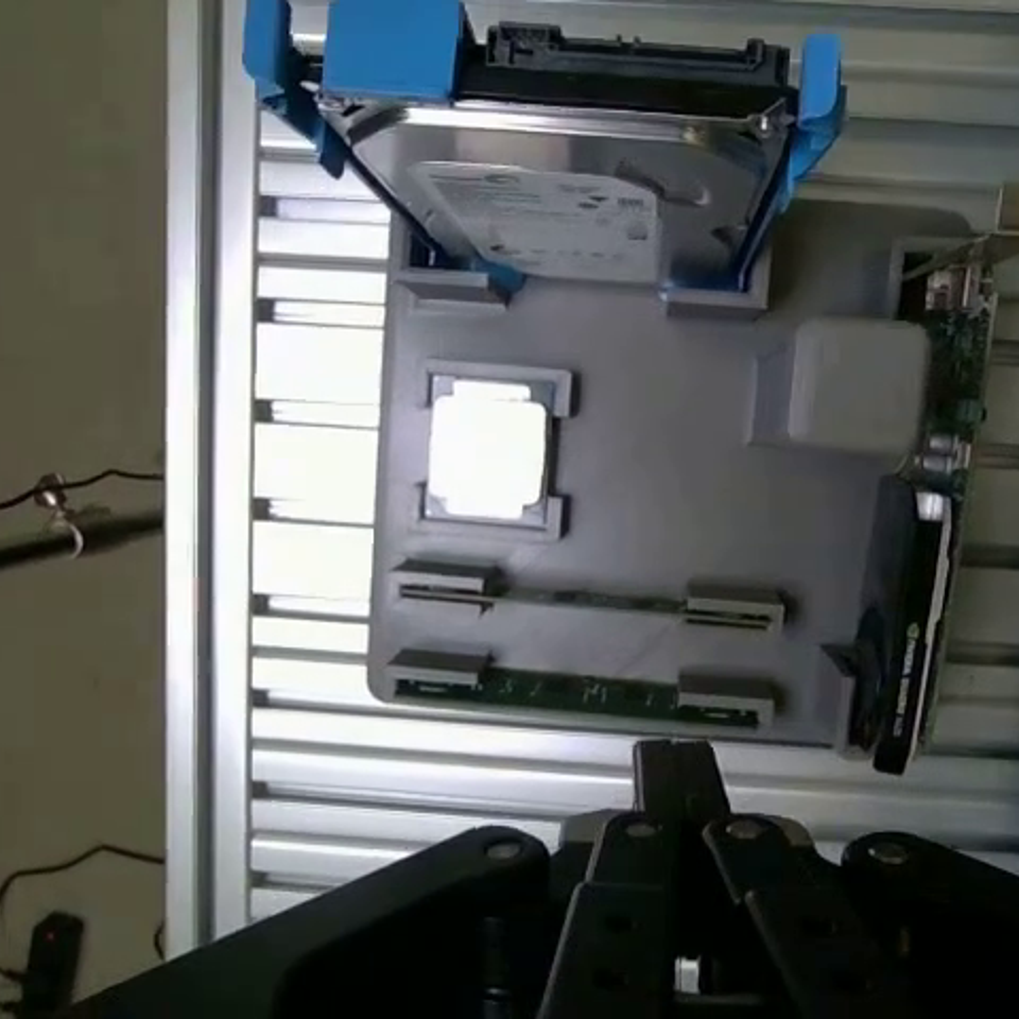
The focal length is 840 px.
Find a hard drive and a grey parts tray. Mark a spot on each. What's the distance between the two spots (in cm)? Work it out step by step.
Hard drive: at (533, 149), depth ≈ 18.2 cm
Grey parts tray: at (669, 504), depth ≈ 32.3 cm
Gap in the image plane ≈ 8.5 cm
Depth gap = 32.3 - 18.2 = 14.1 cm
Straight-line distance = √(gap in the image plane² + depth gap²) = √(8.5² + 14.1²) = 16.5 cm
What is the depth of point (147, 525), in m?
0.603
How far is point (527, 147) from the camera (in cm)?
18.2
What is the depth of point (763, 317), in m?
0.314
